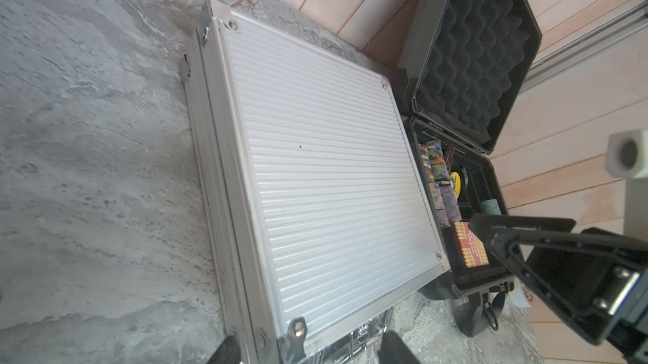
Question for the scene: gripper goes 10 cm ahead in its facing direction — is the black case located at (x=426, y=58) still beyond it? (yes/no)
Yes
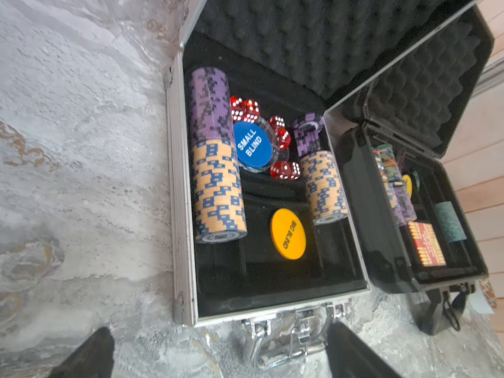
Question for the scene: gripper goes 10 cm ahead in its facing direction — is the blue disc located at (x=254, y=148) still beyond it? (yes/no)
Yes
